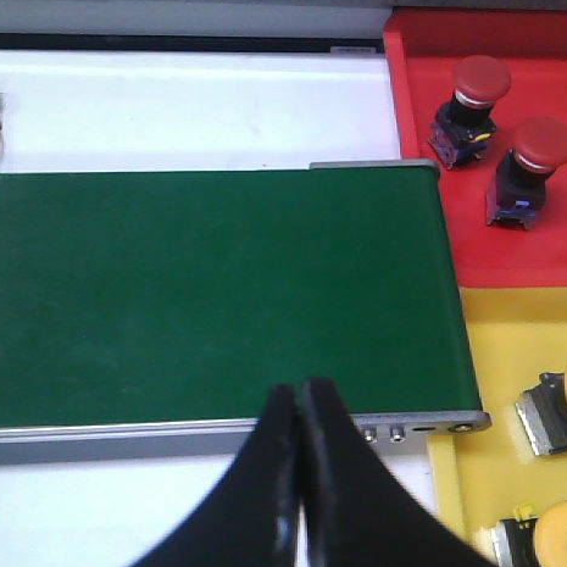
What's the distance to the red button located at column 481, row 77 from the camera position?
=> Somewhere near 39.0 centimetres.
Determine the physical width of the red button located at column 481, row 77.
=> Maybe 3.5 centimetres.
